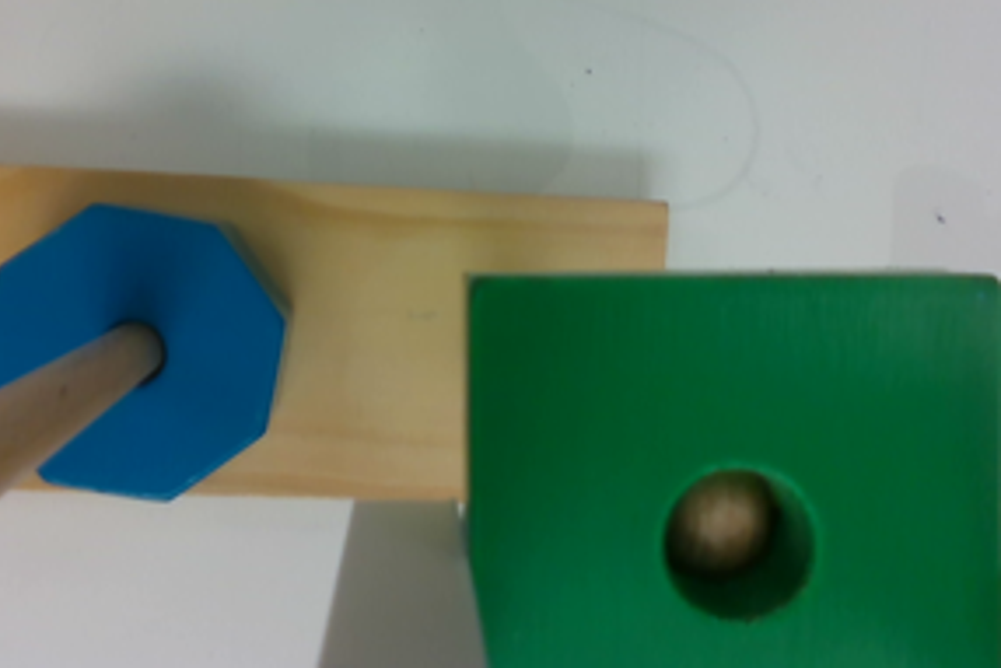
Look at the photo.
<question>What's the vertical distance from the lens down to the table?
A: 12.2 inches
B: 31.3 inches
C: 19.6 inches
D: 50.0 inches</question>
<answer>A</answer>
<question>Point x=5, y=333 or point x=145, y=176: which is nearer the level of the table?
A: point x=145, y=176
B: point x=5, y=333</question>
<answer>A</answer>
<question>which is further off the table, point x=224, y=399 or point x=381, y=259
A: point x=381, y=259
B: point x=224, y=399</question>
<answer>B</answer>
